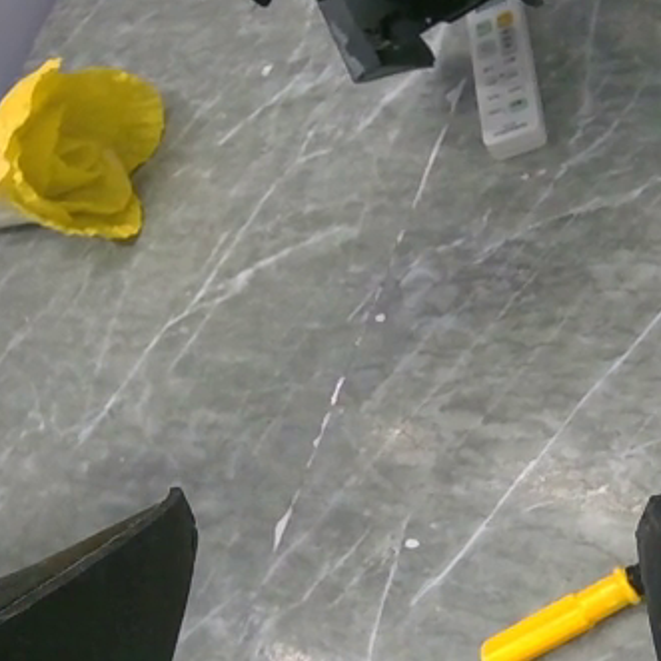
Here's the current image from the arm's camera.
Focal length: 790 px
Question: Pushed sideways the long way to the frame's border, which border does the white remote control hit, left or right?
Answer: left

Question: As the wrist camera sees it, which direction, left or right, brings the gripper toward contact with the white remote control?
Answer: right

